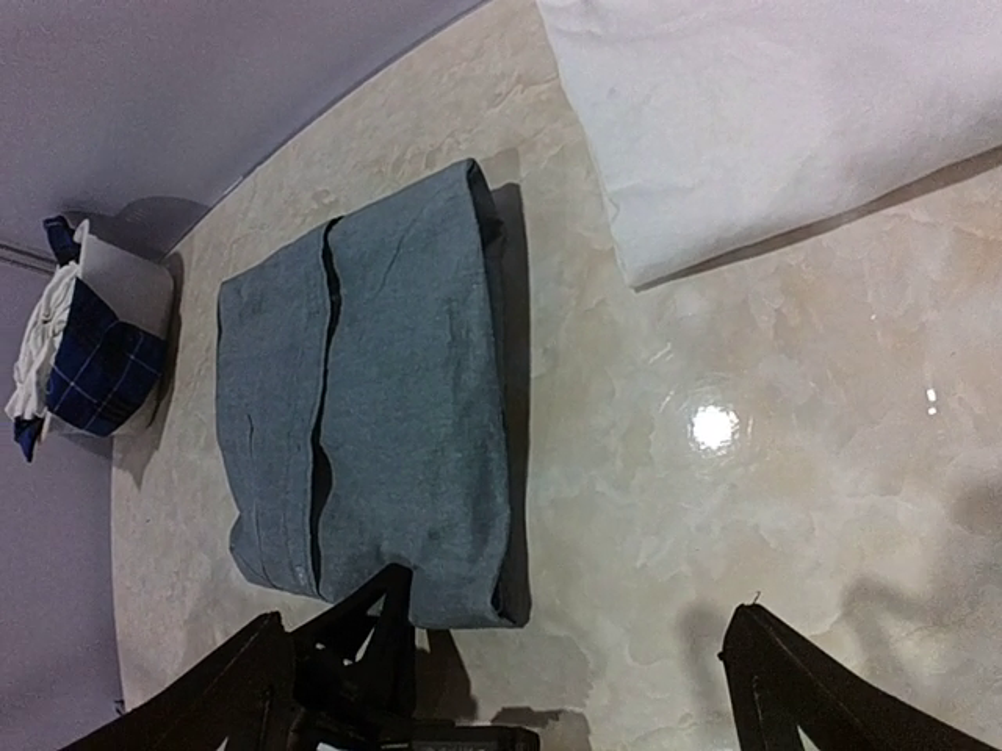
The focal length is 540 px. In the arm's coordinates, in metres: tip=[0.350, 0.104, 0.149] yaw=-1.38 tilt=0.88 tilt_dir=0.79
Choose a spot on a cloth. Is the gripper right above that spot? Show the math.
Cloth: pixel (746, 121)
Going straight down, the gripper lands at: (699, 564)
Gap right in the image ≈ 0.055 m
Gap up in the image ≈ 0.177 m
Image right, in the arm's axes = (cos(yaw), sin(yaw)) = (cos(-1.38), sin(-1.38)) = (0.190, -0.982)
Image up, in the arm's axes = (-sin(yaw), cos(yaw)) = (0.982, 0.190)
Move = gap right · image right + gap up · image up = 0.055 · (0.190, -0.982) + 0.177 · (0.982, 0.190) = (0.184, -0.020) m
Goal = tip + move = (0.350, 0.104) + (0.184, -0.020) = (0.534, 0.084) m
Distance to move = √(0.184² + (-0.020)²) = 0.185 m
Lined up (within 0.02 m)? 0.185 ≥ 0.02, so no
